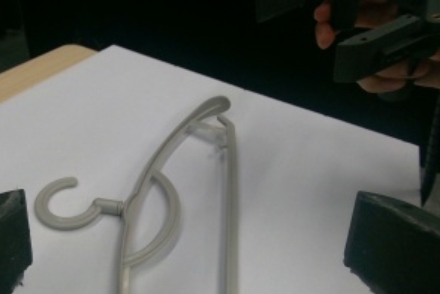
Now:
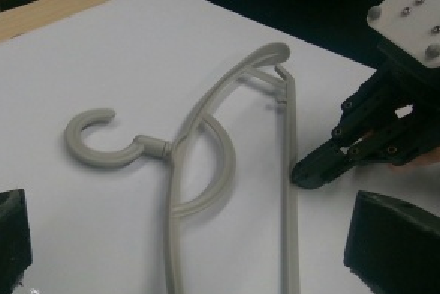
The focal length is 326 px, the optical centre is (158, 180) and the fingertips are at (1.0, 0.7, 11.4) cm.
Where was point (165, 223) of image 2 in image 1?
[118, 272]
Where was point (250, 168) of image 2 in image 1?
[195, 213]
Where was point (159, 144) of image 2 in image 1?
[113, 204]
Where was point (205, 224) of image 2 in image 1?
[154, 267]
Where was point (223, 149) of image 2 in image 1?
[169, 200]
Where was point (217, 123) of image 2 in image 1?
[165, 178]
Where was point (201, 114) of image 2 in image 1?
[151, 171]
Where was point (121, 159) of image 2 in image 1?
[83, 221]
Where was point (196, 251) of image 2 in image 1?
[145, 292]
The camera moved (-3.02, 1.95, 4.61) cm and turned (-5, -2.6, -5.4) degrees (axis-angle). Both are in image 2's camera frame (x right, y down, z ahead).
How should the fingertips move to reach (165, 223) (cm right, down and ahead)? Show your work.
Same point in image 1: (118, 272)
Lens distortion: small
Without the rotation = (118, 272) rotated by (5, 2.6, 5.4) degrees = (127, 238)
Parallax in x = 127 − 165 = -38 px
Pixels from centre = 127 − 158 = -31 px
Depth = (focal length × move right − pixels from centre × move ahead) ÷ parallax = (326 × (-3.02) − (-31) × 4.61) ÷ (-38) = (-984.52 − (-142.91)) ÷ (-38) = -841.61 ÷ (-38) = 22.1 cm
Right of the camera = (x − centre x) × depth ÷ focal length = (165 − 158) × 22.1 ÷ 326 = 0.5 cm
Down from the camera = (y − centre y) × depth ÷ focal length = (223 − 180) × 22.1 ÷ 326 = 2.9 cm
From the fingertips = (right, down, depth) − fingertips = (0.5, 2.9, 22.1) − (1.0, 0.7, 11.4) = (-0.5, 2.2, 10.7) cm
Between the fingers? no
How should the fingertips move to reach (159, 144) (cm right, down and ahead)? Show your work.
Same point in image 1: (113, 204)
Lens distortion: small
Without the rotation = (113, 204) rotated by (5, 2.6, 5.4) degrees = (127, 172)
Parallax in x = 127 − 159 = -32 px
Pixels from centre = 127 − 158 = -31 px
Depth = (focal length × move right − pixels from centre × move ahead) ÷ parallax = (326 × (-3.02) − (-31) × 4.61) ÷ (-32) = (-984.52 − (-142.91)) ÷ (-32) = -841.61 ÷ (-32) = 26.3 cm
Right of the camera = (x − centre x) × depth ÷ focal length = (159 − 158) × 26.3 ÷ 326 = 0.1 cm
Down from the camera = (y − centre y) × depth ÷ focal length = (144 − 180) × 26.3 ÷ 326 = -2.9 cm
From the fingertips = (right, down, depth) − fingertips = (0.1, -2.9, 26.3) − (1.0, 0.7, 11.4) = (-0.9, -3.6, 14.9) cm
Between the fingers? no
